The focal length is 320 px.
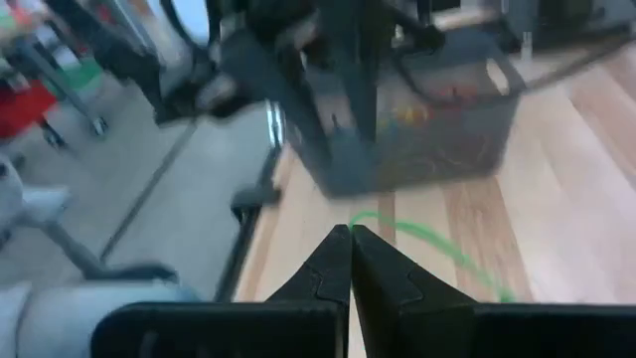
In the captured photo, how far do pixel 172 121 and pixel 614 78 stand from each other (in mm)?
617

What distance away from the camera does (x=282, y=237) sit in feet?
1.037

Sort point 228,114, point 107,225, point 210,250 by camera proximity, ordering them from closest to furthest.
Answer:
point 228,114, point 210,250, point 107,225

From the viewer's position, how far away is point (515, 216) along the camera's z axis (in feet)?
0.843

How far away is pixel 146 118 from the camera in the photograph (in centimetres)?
275.2

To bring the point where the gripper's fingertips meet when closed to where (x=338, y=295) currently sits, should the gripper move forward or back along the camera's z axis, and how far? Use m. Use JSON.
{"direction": "back", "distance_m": 0.048}

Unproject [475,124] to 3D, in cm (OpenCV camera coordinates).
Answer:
(12.5, -4.5, 25.6)

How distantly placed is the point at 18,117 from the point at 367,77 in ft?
10.963

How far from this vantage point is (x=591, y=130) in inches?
11.49

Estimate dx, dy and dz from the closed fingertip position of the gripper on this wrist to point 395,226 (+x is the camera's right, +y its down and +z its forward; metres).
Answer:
(0.056, 0.021, 0.176)

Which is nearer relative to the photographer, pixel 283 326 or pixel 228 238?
pixel 283 326

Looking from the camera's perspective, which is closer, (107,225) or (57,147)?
(107,225)

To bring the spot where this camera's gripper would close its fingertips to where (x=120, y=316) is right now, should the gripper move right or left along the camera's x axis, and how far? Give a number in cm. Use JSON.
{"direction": "left", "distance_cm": 3.3}

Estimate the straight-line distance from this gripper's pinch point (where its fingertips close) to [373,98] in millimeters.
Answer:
83

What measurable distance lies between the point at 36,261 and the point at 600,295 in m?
2.231

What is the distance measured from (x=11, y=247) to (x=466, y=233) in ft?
8.149

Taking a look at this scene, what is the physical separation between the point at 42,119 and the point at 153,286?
2954 mm

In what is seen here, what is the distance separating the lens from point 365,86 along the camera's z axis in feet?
0.520

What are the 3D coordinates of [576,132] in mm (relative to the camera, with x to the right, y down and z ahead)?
(238, -44, 295)

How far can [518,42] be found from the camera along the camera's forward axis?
0.397m

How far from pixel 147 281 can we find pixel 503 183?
2.087ft

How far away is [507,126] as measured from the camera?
254 mm

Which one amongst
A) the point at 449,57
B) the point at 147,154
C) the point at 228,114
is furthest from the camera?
the point at 147,154

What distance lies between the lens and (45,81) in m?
2.540

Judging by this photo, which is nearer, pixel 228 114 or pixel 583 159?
pixel 228 114

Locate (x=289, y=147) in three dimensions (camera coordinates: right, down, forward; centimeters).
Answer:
(-3.8, -4.3, 41.8)

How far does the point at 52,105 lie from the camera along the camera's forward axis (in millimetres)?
2630
